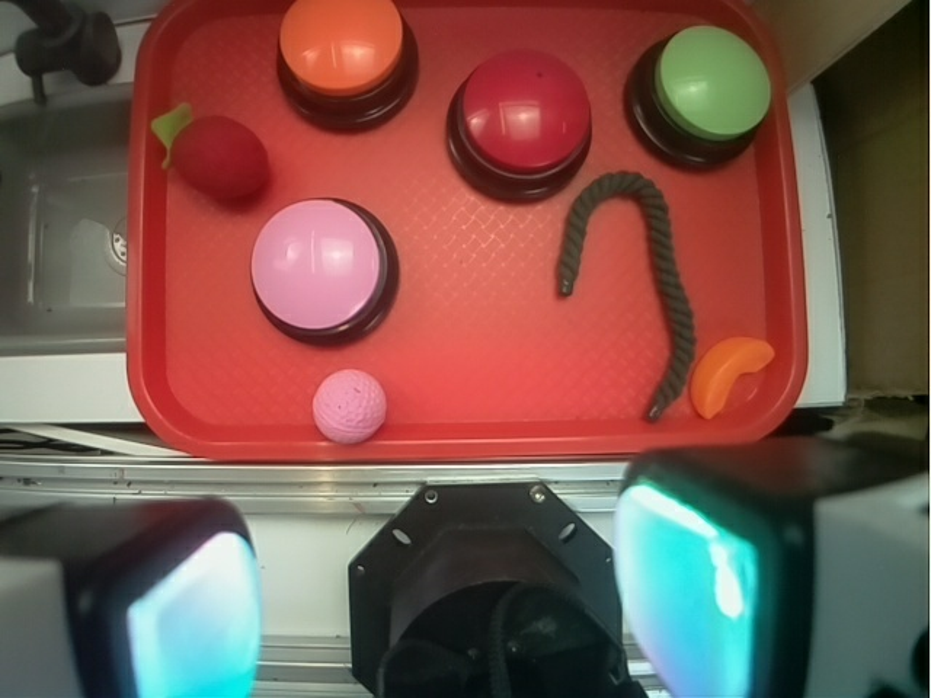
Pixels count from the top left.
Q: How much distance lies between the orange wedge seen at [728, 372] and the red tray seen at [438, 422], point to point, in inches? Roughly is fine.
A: 7
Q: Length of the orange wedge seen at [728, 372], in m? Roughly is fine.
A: 0.06
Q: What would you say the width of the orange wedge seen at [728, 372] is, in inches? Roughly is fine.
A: 1
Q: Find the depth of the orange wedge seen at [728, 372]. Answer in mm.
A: 288
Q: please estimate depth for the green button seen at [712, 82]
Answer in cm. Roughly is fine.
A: 27
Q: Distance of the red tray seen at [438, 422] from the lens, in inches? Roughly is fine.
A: 12
